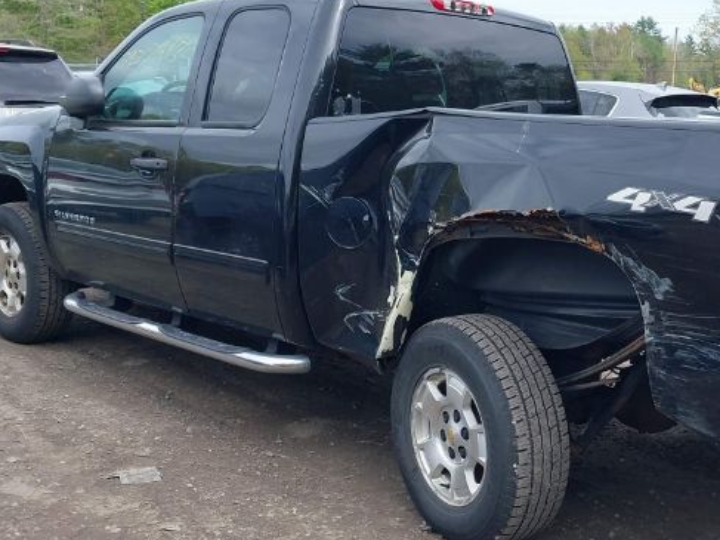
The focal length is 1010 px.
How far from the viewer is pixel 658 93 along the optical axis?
9.09 metres

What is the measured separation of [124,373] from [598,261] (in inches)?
129

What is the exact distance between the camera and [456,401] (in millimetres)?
3622

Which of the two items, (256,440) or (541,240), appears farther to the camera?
(256,440)

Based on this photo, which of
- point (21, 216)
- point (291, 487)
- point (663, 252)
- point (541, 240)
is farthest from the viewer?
point (21, 216)

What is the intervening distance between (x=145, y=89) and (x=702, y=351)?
3.31 m

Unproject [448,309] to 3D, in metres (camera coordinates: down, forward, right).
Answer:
(0.16, 3.98, 0.35)

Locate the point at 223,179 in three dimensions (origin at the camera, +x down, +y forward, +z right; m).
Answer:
(-0.39, 4.52, -0.59)

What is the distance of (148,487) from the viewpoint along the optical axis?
4279mm

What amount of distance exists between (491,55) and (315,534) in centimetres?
242

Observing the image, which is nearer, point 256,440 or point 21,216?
point 256,440

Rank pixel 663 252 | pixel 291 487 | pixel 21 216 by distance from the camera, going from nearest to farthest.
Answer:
pixel 663 252, pixel 291 487, pixel 21 216

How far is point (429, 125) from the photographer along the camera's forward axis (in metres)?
3.73

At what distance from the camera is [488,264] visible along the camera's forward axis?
382cm

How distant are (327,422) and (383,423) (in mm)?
279

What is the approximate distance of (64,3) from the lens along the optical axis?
55119 millimetres

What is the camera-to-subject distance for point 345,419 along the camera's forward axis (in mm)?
5109

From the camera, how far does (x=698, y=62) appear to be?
172 feet

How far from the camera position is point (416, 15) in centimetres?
455

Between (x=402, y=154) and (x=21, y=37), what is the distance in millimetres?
51234

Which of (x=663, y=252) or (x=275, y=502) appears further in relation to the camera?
(x=275, y=502)

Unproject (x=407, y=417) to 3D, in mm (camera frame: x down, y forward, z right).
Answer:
(561, 3842, 181)

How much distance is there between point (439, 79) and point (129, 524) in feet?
7.59
